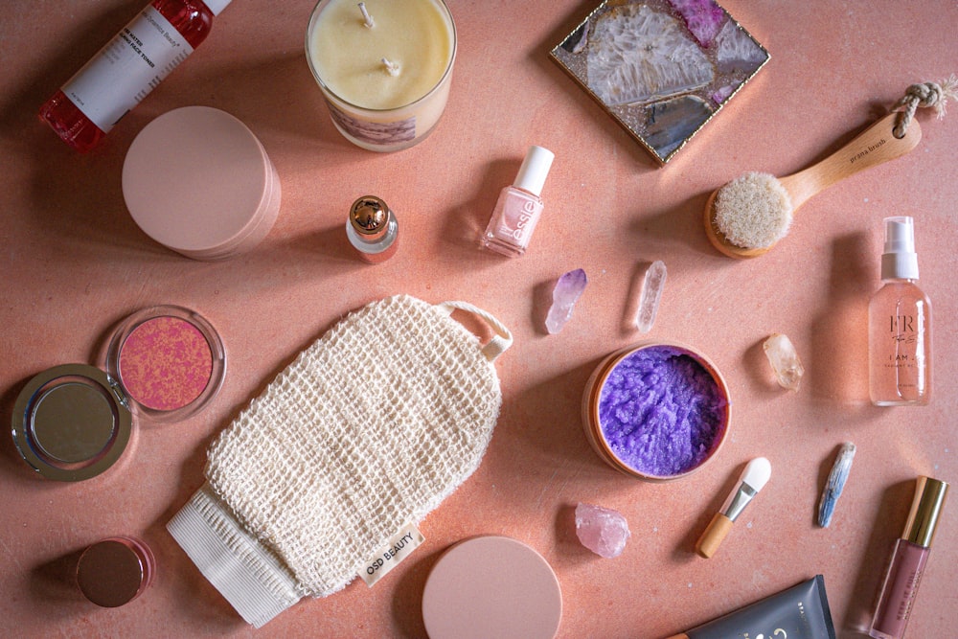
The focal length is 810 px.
Question: Does the small pink jar with lid at (201, 183) surpass 140 millimeters in width? Yes or no?
Answer: No

Question: gripper aperture needed for the small gold-capped bottle at (373, 229) in millimeters?
Answer: 29 millimeters

Question: Edge to edge, how wide is the exfoliating mitt at (342, 453) in millimeters?
Answer: 117 millimeters

Question: The exfoliating mitt at (342, 453), length end to end in millimeters?
Answer: 229 millimeters

Question: how long is the blush compact actually, not in the image
(Unit: millimeters)
Answer: 135 millimeters

Question: Measure the small gold-capped bottle at (373, 229) to the blush compact at (119, 394), straight line. (Unit: millimeters)
Answer: 181 millimeters

